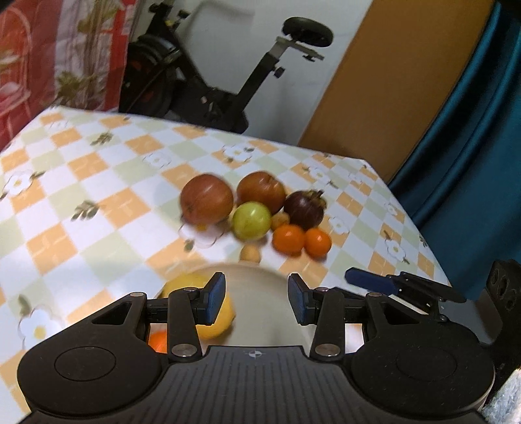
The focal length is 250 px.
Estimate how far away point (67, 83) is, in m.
0.57
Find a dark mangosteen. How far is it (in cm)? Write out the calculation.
Position in the image: (304, 209)
Endpoints: (284, 212), (325, 208)
Span in the image = sqrt((325 - 284)**2 + (212 - 208)**2) = 41 px
Actual span ~ 5.7 cm
Distance from the camera = focal length * actual span / span in the image = 250 * 5.7 / 41 = 34.8 cm
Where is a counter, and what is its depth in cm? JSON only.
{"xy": [98, 202], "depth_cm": 26.1}
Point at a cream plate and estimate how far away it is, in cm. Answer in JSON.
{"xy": [260, 294], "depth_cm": 25.2}
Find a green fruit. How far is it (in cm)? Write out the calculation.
Position in the image: (251, 220)
Endpoints: (238, 240), (262, 204)
Span in the image = sqrt((262 - 238)**2 + (240 - 204)**2) = 43 px
Actual span ~ 5.1 cm
Distance from the camera = focal length * actual span / span in the image = 250 * 5.1 / 43 = 29.7 cm
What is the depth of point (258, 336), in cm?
22.3
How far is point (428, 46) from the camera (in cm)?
40.8
